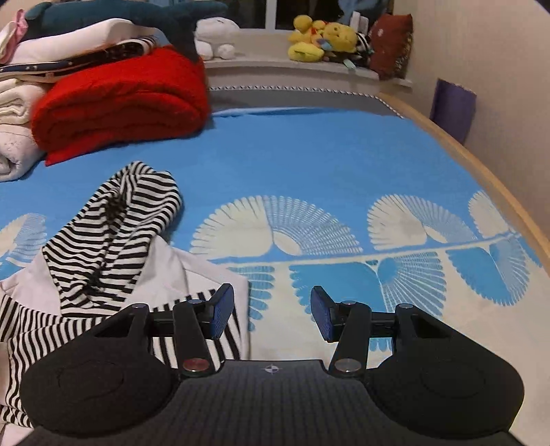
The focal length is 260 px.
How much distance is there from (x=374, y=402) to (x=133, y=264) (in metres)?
0.345

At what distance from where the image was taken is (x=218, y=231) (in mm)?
407

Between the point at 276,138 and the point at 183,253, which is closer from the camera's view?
the point at 183,253

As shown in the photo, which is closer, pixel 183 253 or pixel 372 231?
pixel 183 253

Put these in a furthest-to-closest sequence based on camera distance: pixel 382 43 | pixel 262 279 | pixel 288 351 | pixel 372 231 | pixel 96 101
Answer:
pixel 382 43
pixel 96 101
pixel 372 231
pixel 262 279
pixel 288 351

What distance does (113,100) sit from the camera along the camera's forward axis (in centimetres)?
50.0

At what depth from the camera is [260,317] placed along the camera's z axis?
30.5cm

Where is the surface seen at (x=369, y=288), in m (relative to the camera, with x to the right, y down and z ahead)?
(0.134, 0.080, 0.339)

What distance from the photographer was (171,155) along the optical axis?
1.893 feet

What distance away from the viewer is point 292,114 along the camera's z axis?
0.792 m

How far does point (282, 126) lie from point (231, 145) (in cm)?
18.3

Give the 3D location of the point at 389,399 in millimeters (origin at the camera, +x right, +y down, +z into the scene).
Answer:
(25, 37, 43)

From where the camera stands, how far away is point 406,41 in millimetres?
824

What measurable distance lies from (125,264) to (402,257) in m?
0.421

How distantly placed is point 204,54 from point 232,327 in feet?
3.614

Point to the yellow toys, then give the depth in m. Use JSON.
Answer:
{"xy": [320, 37], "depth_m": 0.940}

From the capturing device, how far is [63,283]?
293mm

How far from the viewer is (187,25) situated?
1.837ft
